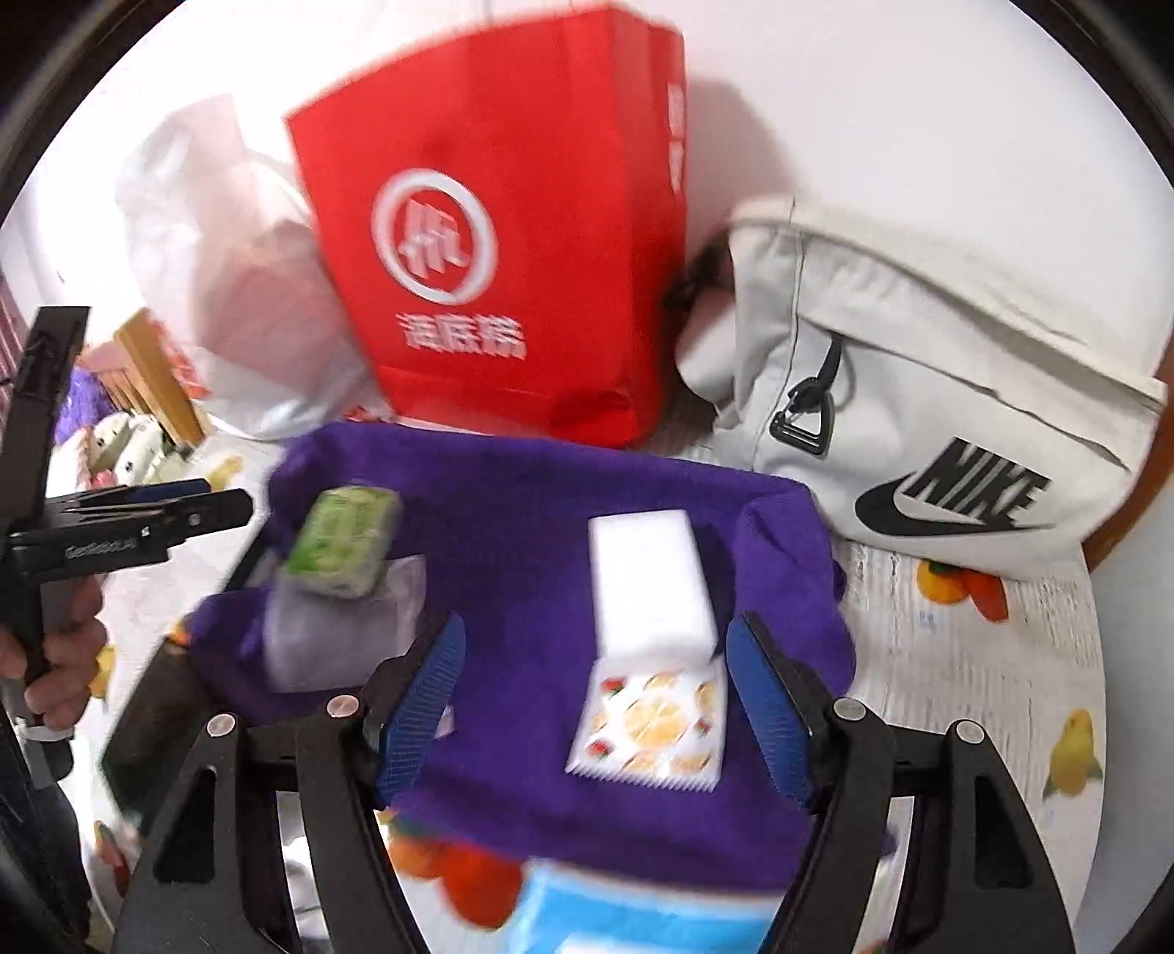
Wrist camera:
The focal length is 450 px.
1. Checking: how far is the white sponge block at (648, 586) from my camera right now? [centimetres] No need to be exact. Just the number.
20
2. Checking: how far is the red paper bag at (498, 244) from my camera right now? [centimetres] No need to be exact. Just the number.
20
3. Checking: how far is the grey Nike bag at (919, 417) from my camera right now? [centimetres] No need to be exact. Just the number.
18
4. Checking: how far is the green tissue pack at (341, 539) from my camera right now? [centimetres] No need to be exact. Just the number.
24
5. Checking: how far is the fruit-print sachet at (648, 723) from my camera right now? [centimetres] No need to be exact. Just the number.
18
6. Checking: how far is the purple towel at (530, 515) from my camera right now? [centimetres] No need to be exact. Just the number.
27
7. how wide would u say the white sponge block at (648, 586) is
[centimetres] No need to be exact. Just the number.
5
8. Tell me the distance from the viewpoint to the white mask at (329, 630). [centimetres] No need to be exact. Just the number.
22
